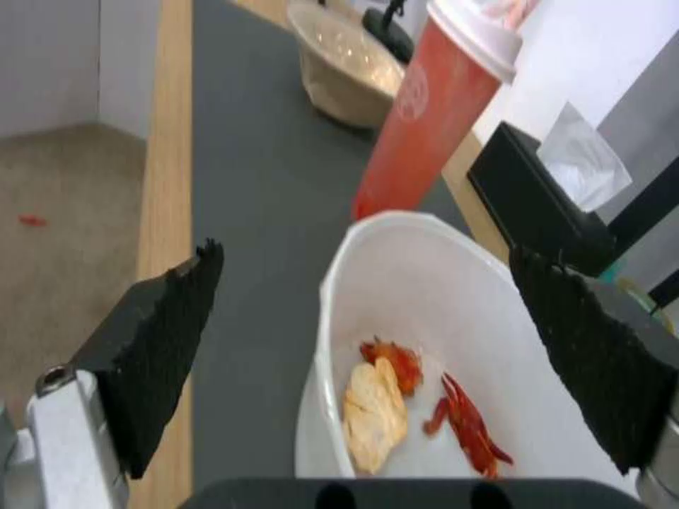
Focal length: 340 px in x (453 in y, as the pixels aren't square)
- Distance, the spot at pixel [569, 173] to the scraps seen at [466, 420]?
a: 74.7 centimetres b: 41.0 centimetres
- b
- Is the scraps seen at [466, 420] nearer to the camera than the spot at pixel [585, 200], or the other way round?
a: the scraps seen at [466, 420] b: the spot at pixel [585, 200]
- a
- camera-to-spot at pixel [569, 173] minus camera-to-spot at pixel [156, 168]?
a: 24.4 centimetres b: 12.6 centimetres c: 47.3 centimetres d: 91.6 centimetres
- a
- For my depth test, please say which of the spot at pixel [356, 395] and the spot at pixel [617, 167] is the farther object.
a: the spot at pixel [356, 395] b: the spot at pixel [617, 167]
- b
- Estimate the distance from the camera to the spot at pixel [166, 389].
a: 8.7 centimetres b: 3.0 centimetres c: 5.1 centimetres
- a
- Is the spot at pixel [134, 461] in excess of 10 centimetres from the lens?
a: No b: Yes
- a
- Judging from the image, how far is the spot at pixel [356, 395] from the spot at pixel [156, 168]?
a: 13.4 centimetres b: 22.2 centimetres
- b
